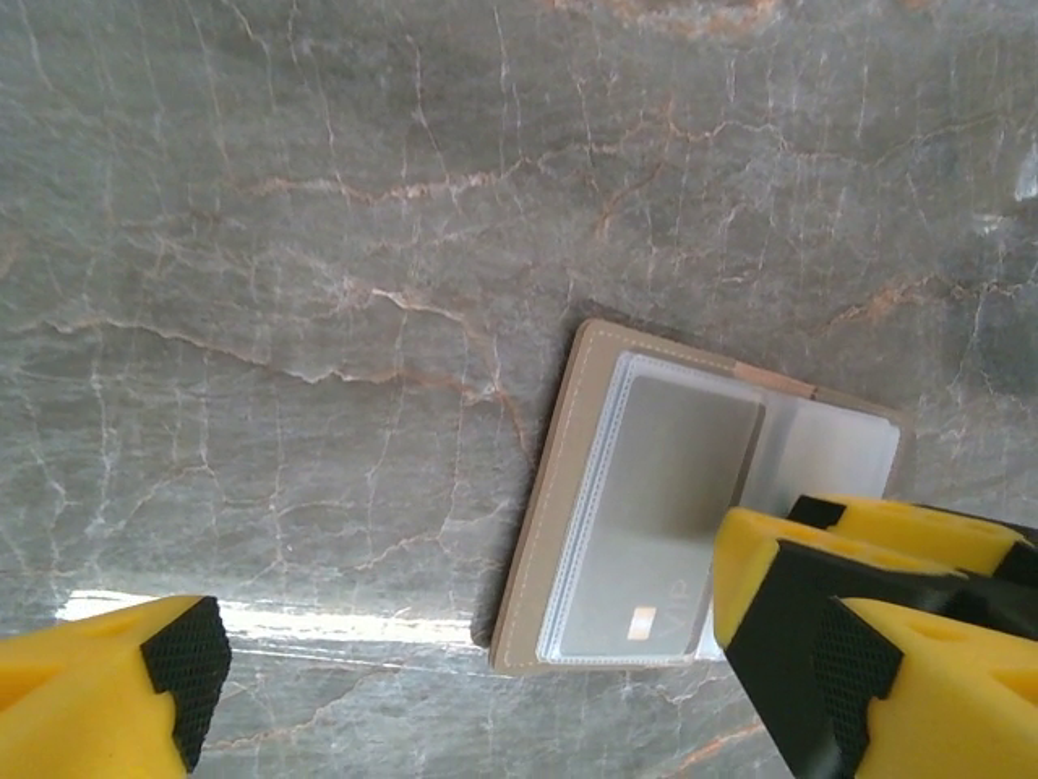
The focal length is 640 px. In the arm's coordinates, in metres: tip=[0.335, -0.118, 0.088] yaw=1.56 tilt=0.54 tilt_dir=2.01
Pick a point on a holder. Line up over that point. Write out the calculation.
Holder: at (560, 520)
Spot straight below the gripper: (376, 470)
Offset right in the image ≈ 0.050 m
Offset up in the image ≈ -0.022 m
Image right, in the arm's axes = (cos(yaw), sin(yaw)) = (cos(1.56), sin(1.56)) = (0.011, 1.000)
Image up, in the arm's axes = (-sin(yaw), cos(yaw)) = (-1.000, 0.011)
Move = offset right × image right + offset up × image up = 0.050 × (0.011, 1.000) + (-0.022) × (-1.000, 0.011) = (0.023, 0.050) m
New position = tip + move = (0.335, -0.118) + (0.023, 0.050) = (0.358, -0.068) m
Length of the move = √(0.023² + 0.050²) = 0.055 m
Already lined up (within 0.02 m)? 0.055 ≥ 0.02, so no
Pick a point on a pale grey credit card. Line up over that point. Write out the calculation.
Pale grey credit card: at (657, 505)
Spot straight below the gripper: (376, 470)
Offset right in the image ≈ 0.082 m
Offset up in the image ≈ -0.023 m
Image right, in the arm's axes = (cos(yaw), sin(yaw)) = (cos(1.56), sin(1.56)) = (0.011, 1.000)
Image up, in the arm's axes = (-sin(yaw), cos(yaw)) = (-1.000, 0.011)
Move = offset right × image right + offset up × image up = 0.082 × (0.011, 1.000) + (-0.023) × (-1.000, 0.011) = (0.024, 0.082) m
New position = tip + move = (0.335, -0.118) + (0.024, 0.082) = (0.359, -0.036) m
Length of the move = √(0.024² + 0.082²) = 0.085 m
Already lined up (within 0.02 m)? 0.085 ≥ 0.02, so no
